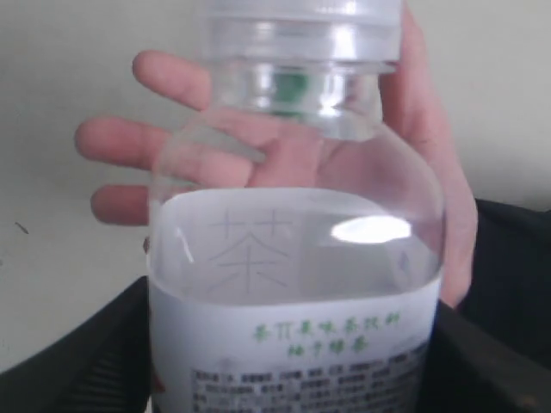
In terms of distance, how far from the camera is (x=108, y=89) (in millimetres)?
343

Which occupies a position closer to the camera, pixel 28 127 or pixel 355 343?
pixel 355 343

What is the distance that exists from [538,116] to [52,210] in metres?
0.38

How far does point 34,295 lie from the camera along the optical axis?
0.34 m

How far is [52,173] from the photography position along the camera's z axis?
344 millimetres

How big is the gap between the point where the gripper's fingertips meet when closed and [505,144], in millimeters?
275

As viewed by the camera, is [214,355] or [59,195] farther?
[59,195]

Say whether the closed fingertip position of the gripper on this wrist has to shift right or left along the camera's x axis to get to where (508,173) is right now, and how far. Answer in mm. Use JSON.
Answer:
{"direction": "right", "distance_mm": 175}

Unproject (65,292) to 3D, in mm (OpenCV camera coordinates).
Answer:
(-166, 82, 341)

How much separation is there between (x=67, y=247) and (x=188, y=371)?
31.3 cm

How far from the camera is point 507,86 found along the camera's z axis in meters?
0.32

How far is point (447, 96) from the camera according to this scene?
0.33 m

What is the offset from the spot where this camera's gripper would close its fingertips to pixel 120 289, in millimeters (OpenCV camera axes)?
(-123, 46, 218)

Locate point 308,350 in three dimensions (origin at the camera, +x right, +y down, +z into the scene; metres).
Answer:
(0.005, 0.024, 0.064)

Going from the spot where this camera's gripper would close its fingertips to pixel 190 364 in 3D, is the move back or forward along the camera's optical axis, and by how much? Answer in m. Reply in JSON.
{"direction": "back", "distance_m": 0.053}

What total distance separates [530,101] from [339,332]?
0.33 meters

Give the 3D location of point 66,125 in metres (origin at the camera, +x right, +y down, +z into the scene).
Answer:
(-0.167, -0.052, 0.344)

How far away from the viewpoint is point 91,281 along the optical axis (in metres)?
0.34

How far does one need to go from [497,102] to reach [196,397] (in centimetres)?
33.2

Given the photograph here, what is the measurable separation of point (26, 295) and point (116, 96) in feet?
0.57

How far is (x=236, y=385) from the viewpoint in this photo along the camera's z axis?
6.5 cm

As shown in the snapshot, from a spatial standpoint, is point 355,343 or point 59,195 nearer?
point 355,343

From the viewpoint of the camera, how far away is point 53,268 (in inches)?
13.45

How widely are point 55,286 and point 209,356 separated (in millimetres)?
326

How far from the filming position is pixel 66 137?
34.4 centimetres
